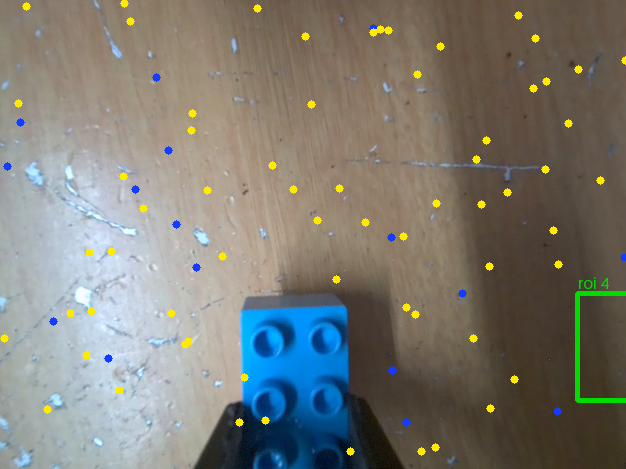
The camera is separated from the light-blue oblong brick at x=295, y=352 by 86 millimeters.
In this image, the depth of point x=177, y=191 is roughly 122 millimeters.
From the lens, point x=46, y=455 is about 117 millimeters away.
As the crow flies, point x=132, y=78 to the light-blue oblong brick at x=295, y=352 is 116 millimeters.
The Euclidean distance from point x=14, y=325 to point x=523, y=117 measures 223 millimeters.
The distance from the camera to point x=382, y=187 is 132 millimeters.
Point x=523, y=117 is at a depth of 139 millimeters.
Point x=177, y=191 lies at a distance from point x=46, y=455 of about 115 millimeters.
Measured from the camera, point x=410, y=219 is 134 millimeters away.
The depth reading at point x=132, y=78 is 120 millimeters.
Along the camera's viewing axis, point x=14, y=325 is 115 millimeters out.
